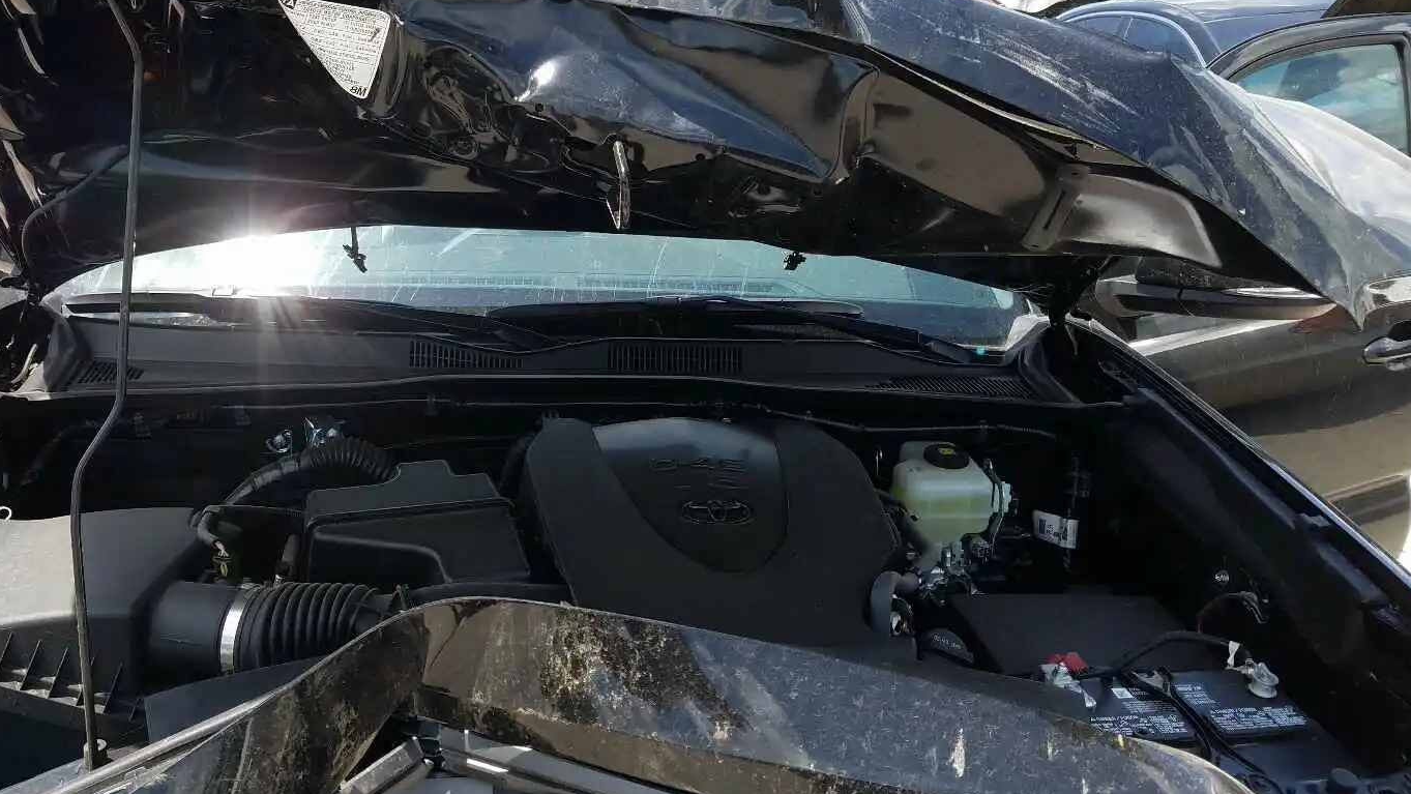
- Depth to the hood prop rod, please. Measure in metres.
- Around 1.33 meters
- Give the depth of the spot at pixel (1021, 164) relative to the camera. Measure in metres.
- Around 1.27 meters
- What's the distance from my viewpoint to the engine cover? Measure in metres.
- Around 1.50 meters
